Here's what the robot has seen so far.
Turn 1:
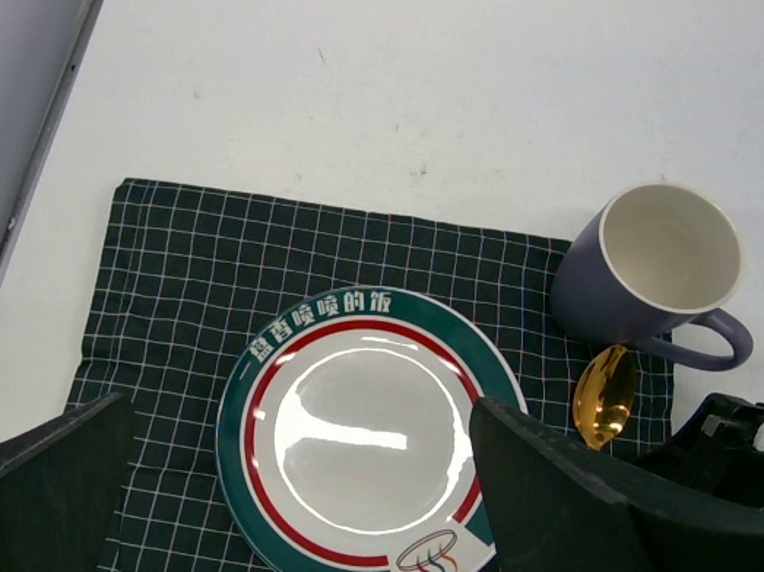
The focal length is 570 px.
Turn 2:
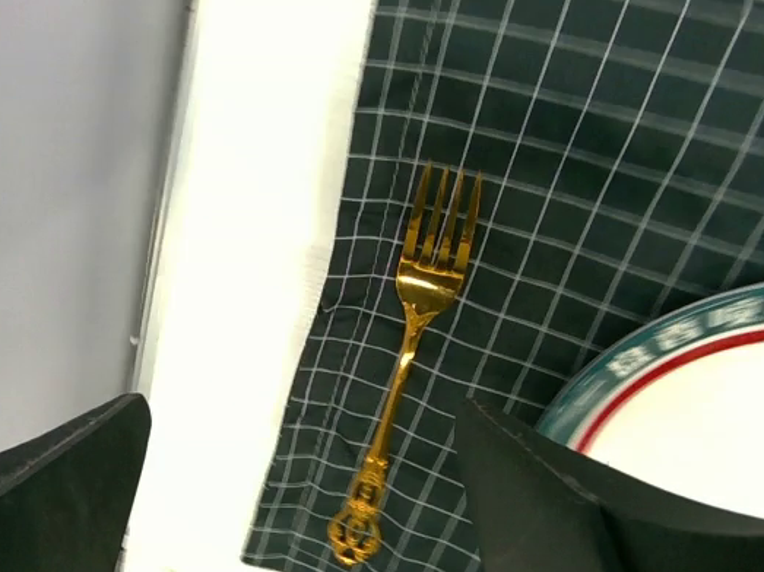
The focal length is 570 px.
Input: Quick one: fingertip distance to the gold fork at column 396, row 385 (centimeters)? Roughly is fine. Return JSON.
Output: {"answer_cm": 11}
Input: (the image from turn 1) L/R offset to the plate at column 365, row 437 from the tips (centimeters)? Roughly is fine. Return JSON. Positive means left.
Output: {"left_cm": -3}
